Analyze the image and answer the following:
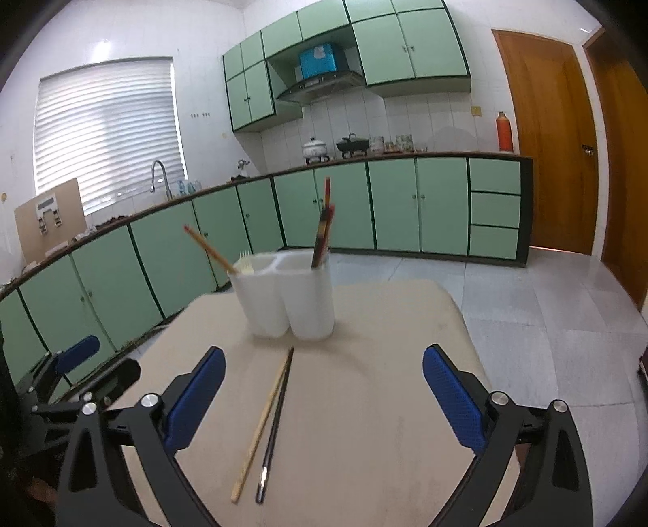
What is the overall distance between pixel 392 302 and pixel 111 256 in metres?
1.521

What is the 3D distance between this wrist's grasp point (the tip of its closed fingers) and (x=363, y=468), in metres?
0.157

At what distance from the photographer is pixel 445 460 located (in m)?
0.166

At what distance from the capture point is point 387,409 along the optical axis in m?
0.240

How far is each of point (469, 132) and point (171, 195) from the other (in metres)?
2.552

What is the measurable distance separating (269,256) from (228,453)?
29.5 centimetres

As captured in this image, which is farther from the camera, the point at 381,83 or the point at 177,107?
the point at 177,107

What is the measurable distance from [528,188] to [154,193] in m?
2.805

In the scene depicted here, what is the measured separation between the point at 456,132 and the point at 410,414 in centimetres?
218.8

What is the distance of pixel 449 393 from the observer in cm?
7.8

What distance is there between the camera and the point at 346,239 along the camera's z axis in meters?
2.063

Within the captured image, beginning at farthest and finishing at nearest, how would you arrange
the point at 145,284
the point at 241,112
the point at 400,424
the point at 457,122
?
1. the point at 241,112
2. the point at 457,122
3. the point at 145,284
4. the point at 400,424

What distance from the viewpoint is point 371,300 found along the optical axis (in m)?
0.456

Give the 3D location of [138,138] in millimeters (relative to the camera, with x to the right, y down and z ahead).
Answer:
(-1570, -1160, 1416)

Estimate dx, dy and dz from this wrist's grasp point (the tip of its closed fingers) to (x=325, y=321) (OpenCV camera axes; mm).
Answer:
(0, 31, 236)

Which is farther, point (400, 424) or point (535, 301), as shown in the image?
point (535, 301)

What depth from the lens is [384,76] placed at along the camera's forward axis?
1330 millimetres

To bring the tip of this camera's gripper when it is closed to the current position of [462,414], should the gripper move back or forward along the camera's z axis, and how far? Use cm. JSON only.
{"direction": "back", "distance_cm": 6.3}

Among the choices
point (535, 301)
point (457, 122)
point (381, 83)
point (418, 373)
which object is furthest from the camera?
point (457, 122)

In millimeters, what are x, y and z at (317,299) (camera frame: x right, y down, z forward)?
(-9, 32, 341)

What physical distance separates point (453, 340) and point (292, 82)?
274.8cm

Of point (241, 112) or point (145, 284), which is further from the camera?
point (241, 112)

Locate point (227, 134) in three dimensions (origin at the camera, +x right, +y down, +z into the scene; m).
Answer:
(-1.026, -1.505, 2.199)

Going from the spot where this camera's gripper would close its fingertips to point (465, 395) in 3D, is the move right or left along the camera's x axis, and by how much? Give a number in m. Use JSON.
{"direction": "right", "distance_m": 0.047}

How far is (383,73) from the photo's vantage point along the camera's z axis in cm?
131.9

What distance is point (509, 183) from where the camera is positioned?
1.183m

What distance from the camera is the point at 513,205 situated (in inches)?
48.28
